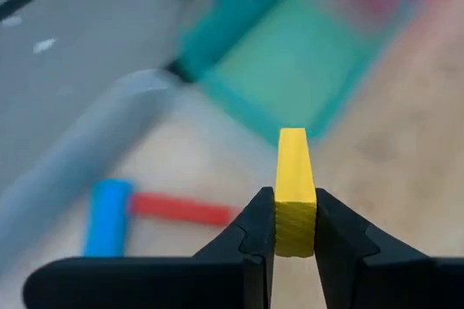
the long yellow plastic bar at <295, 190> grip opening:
0.6 inches.
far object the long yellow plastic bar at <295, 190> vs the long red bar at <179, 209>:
The long red bar.
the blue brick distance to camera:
8.0 inches.
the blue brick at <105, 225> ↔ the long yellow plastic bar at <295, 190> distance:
6.7 inches.
